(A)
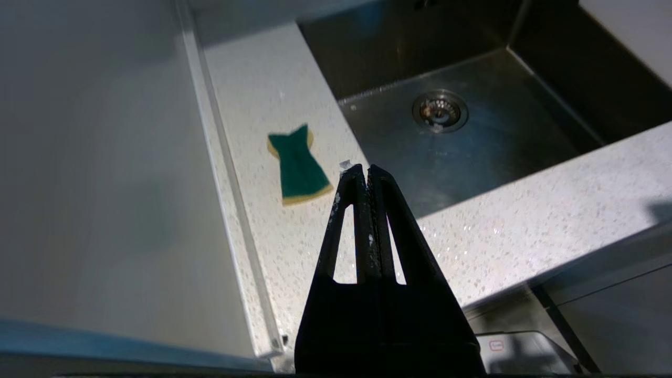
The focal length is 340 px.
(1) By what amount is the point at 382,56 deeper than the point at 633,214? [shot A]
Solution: 34 cm.
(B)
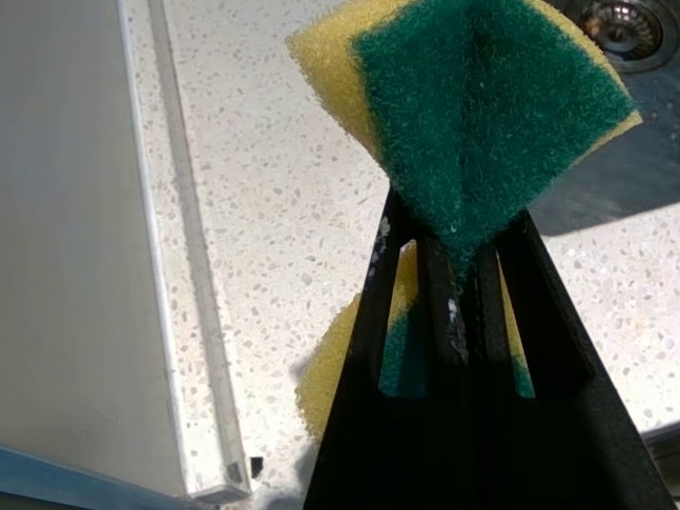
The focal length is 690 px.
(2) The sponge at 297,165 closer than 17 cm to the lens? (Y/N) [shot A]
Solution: N.
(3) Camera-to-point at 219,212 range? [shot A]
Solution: 36 cm.
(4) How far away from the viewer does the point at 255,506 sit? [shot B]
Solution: 29 cm.
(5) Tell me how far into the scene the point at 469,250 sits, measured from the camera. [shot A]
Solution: 35 cm.
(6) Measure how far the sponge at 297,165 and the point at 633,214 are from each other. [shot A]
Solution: 37 cm.
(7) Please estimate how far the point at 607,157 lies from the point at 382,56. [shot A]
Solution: 45 cm.
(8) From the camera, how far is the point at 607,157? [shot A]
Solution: 40 cm.
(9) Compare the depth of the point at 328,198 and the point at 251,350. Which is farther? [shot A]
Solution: The point at 328,198.
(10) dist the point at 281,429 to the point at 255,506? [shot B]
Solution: 3 cm.
